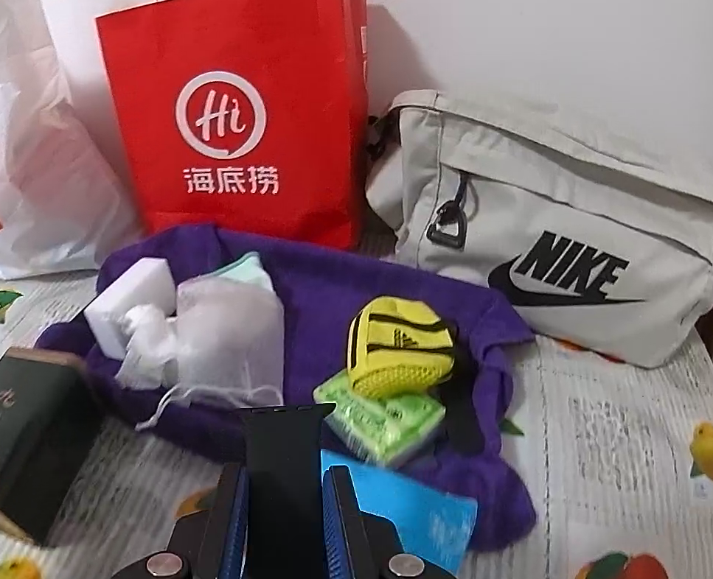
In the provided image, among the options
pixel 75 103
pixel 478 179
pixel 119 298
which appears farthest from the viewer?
pixel 75 103

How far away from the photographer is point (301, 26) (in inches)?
12.71

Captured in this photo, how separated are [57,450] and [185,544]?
217 millimetres

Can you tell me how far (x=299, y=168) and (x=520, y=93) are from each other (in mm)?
257

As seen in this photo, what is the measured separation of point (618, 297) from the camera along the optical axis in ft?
1.114

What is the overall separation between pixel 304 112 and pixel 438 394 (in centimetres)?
25.0

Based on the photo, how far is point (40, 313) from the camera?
386mm

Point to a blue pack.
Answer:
(394,510)

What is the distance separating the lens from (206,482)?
0.256 m

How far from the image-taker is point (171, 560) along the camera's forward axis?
68 mm

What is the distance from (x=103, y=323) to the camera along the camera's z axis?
30.4cm

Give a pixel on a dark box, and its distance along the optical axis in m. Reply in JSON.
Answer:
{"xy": [18, 444], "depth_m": 0.197}

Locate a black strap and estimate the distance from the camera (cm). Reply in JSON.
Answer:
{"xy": [284, 496], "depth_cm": 11.3}

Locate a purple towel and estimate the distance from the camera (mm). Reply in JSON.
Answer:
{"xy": [350, 289], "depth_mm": 409}

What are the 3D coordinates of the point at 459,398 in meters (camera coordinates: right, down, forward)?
(0.071, 0.071, 0.294)

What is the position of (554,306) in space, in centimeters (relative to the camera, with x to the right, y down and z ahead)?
(16.8, 0.9, 36.0)

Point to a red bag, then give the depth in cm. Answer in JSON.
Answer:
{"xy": [240, 113], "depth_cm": 37.0}

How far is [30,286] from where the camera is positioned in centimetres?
42.4

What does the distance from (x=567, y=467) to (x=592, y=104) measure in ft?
1.251

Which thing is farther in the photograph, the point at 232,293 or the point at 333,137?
the point at 333,137

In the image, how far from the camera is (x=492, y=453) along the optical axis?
24.3 centimetres

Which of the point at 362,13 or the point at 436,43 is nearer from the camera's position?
the point at 362,13
